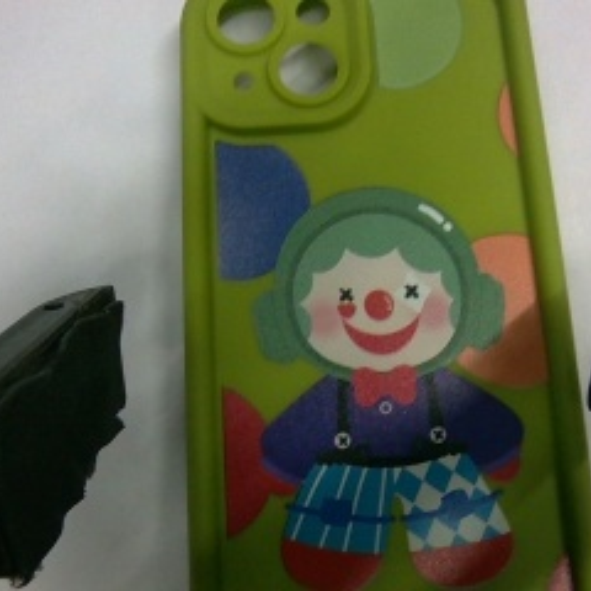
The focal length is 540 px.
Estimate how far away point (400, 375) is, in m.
0.103
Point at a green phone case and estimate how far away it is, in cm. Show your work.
Location: (390, 469)
Edge pixels: (188, 299), (565, 292)
Size in pixels = √((565 − 188)² + (299 − 292)²) = 377 px
True size ≈ 7.4 cm
Distance from the camera = focal length × true size / size in pixels = 540 × 7.4 / 377 = 10.6 cm
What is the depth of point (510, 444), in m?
0.101
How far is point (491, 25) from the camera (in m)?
0.115
